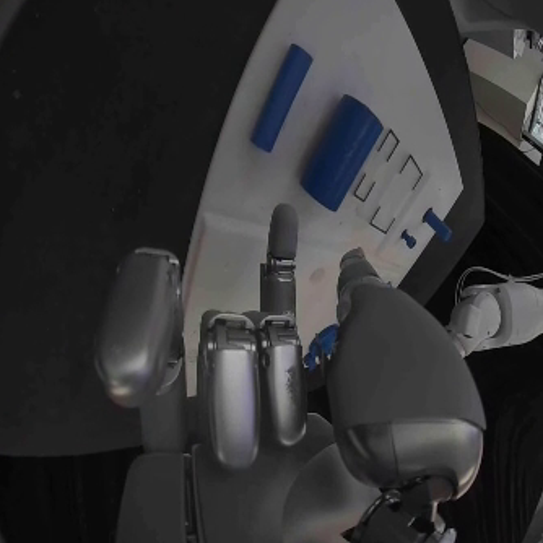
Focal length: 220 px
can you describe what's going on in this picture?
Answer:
a grey robotic hand is held over a white surface with blue cylinders, some smaller blue pieces and a few thin dark bracket shapes on it.
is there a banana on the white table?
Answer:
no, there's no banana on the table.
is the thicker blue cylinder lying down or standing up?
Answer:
lying down
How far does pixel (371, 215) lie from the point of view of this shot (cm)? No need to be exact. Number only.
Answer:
19
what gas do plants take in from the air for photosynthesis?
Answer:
carbon dioxide
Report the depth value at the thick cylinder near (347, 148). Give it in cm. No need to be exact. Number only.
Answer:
12
